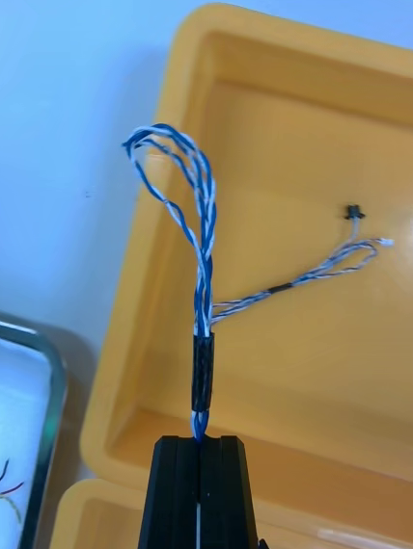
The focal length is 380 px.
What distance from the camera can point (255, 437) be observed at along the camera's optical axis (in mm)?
315

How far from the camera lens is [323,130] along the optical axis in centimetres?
28.0

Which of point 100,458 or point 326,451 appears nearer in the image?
point 100,458

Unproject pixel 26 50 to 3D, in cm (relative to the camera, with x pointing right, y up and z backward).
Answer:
(-14.0, 17.4, -28.6)

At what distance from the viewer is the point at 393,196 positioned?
28.4cm

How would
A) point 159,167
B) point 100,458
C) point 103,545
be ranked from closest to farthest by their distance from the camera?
point 159,167
point 100,458
point 103,545

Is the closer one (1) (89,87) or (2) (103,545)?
(1) (89,87)

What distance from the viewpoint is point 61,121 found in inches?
11.49

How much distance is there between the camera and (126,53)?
0.28 m

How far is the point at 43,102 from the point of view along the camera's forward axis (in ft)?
0.95

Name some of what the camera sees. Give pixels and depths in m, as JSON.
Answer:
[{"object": "yellow bin", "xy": [267, 99], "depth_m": 0.279}]

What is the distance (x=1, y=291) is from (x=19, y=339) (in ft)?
0.15

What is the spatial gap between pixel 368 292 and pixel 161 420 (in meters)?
0.19

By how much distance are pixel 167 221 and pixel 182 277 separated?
0.06 meters

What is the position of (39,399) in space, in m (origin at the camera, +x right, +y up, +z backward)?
(-0.139, -0.103, -0.315)

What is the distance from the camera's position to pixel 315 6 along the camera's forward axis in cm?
27.1

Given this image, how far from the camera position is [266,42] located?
0.704ft

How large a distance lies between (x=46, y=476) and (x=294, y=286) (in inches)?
9.79
